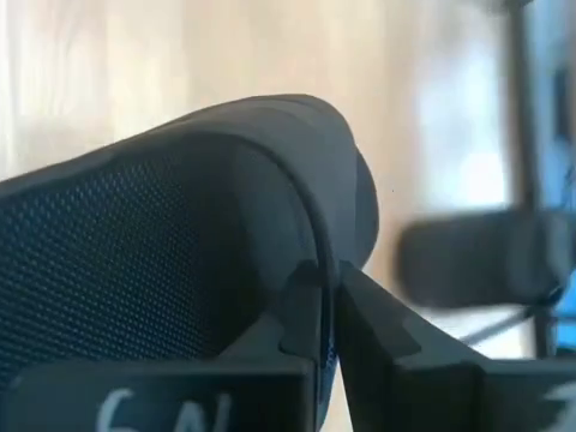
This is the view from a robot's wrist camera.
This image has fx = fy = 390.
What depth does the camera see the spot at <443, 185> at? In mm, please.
393
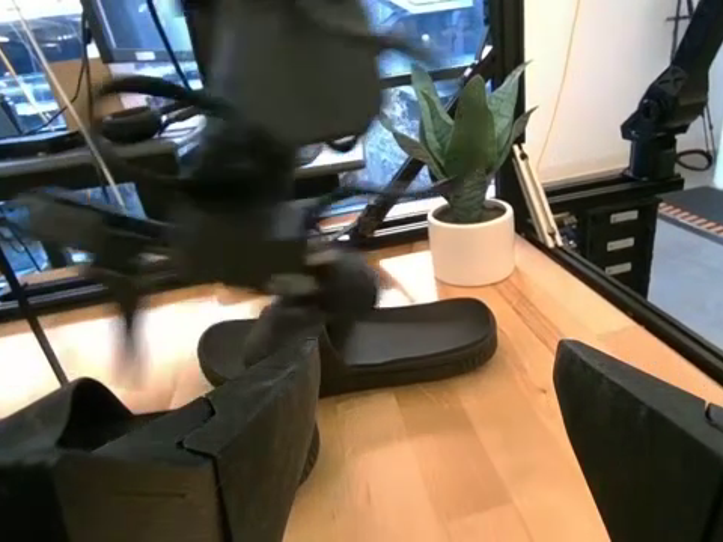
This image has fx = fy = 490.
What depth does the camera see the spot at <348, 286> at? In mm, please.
281
